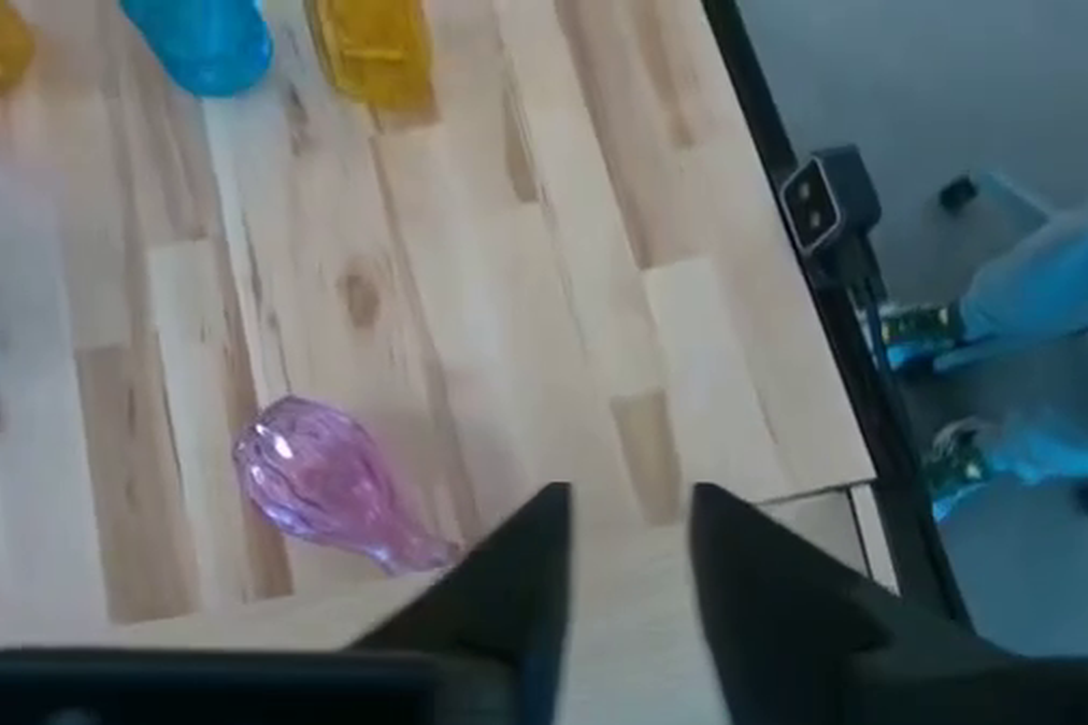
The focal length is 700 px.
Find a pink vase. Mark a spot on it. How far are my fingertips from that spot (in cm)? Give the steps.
Where the fingertips would meet: pixel (640, 514), depth ≈ 11.0 cm
Pink vase: pixel (325, 485), depth ≈ 31.2 cm
Ahead = object depth − fingertip depth = 31.2 − 11.0 = 20.2 cm
Right of the fingertips ≈ -12.3 cm
Down from the fingertips ≈ 2.2 cm
Straight-line distance = √(ahead² + right² + down²) = √(20.2² + (-12.3)² + 2.2²) = 23.8 cm
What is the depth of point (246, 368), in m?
0.37
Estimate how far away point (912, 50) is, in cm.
147.4
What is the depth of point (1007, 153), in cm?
142.9
